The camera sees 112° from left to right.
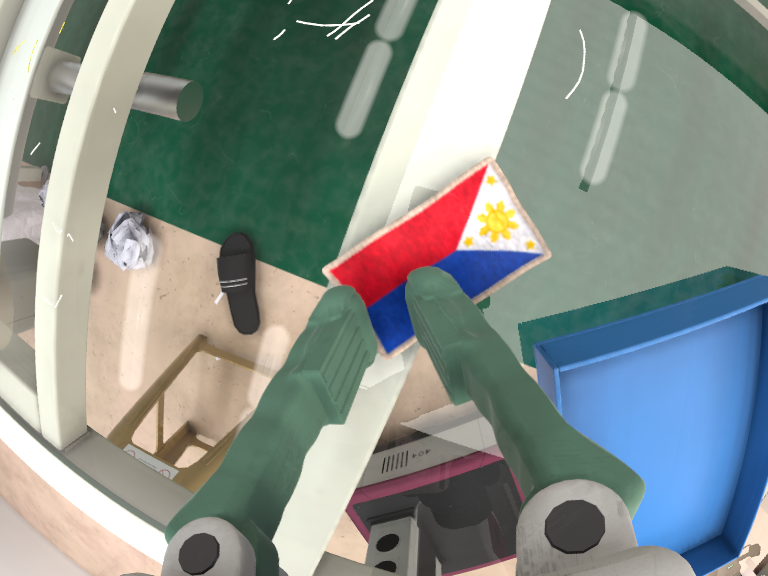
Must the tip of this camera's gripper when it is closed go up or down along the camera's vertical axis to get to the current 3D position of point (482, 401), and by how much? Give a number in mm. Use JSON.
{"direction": "down", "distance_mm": 19}

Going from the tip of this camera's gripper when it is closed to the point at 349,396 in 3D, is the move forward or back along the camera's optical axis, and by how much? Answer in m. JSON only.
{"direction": "back", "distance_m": 0.023}

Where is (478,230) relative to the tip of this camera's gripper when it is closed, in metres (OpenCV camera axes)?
(0.032, -0.030, 0.005)

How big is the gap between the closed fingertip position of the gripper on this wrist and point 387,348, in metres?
0.023

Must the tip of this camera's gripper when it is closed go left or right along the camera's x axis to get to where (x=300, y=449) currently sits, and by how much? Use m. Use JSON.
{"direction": "left", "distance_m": 0.024}

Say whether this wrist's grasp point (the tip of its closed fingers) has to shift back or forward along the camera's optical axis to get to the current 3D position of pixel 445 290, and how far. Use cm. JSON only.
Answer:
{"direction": "back", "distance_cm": 1.9}

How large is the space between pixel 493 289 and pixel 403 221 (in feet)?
0.138

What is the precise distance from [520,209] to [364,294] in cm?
6.7

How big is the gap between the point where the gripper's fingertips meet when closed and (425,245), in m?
0.029

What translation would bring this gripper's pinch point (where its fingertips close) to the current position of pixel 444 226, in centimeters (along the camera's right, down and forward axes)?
(2.0, -3.1, 0.6)

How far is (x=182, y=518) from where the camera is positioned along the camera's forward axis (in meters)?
0.065

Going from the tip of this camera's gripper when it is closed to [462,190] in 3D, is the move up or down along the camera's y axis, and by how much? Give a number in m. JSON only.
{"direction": "up", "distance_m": 0.044}

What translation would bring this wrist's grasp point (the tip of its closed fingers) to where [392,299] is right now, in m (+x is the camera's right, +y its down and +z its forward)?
(0.001, -0.004, 0.013)

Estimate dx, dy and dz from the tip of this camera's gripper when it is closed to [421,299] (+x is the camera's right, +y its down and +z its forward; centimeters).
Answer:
(0.9, -0.5, -1.9)

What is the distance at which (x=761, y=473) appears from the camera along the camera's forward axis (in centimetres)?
12.5

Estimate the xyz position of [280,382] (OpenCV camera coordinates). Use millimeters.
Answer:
(-28, 25, 100)

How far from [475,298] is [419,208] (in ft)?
0.130

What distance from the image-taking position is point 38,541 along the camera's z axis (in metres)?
1.439

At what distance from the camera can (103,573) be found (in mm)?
1444

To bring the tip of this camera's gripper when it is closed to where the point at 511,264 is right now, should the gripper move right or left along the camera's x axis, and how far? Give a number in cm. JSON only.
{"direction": "right", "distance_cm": 4.5}
